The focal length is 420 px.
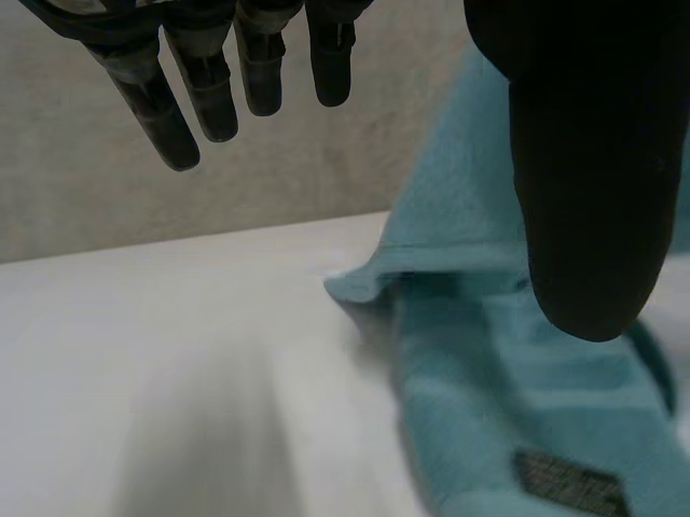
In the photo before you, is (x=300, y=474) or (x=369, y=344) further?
(x=369, y=344)

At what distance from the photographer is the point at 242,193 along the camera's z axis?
0.707 m

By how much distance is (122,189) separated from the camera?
650 mm

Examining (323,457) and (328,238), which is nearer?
(323,457)

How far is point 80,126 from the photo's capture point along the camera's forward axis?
60.7 cm

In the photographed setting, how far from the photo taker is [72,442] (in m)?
0.300

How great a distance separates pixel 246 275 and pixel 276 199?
218mm

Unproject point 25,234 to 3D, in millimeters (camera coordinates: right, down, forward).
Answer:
(-482, -42, 630)

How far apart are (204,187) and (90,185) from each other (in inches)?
6.51

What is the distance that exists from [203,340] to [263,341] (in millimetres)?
60

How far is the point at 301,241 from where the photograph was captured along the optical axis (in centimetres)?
66.5

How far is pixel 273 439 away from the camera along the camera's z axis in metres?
0.317

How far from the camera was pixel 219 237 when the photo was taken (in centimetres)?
69.3

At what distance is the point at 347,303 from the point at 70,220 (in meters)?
0.467

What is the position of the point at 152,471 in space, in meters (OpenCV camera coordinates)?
(-0.133, 0.144, 0.288)

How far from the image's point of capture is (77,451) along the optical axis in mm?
295

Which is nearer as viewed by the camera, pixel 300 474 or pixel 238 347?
pixel 300 474

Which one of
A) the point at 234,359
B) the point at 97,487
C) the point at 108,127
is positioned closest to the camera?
the point at 97,487

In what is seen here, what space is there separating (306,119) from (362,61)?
0.132 meters

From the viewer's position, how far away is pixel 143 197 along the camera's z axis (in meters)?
0.663

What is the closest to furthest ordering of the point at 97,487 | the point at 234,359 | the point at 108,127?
the point at 97,487
the point at 234,359
the point at 108,127

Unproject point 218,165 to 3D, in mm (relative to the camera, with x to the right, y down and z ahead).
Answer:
(-206, -156, 681)

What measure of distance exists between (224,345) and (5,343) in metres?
0.210
